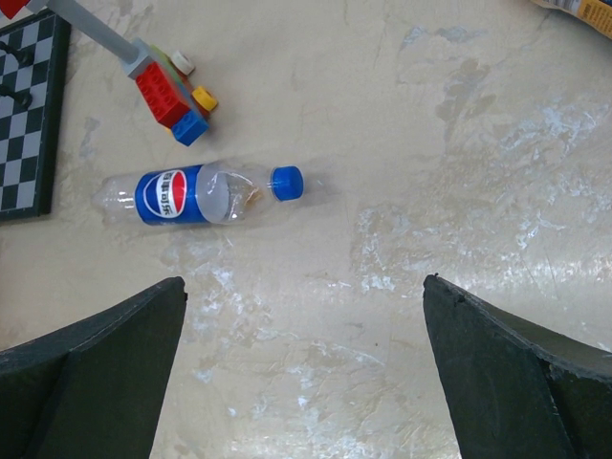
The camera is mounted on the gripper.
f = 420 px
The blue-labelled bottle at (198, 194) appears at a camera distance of 0.384m.
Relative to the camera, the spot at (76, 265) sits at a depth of 0.521m.
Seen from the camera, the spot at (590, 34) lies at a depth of 0.323m.
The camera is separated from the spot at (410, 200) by 0.360m.
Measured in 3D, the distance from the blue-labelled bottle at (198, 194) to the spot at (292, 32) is 0.204m.
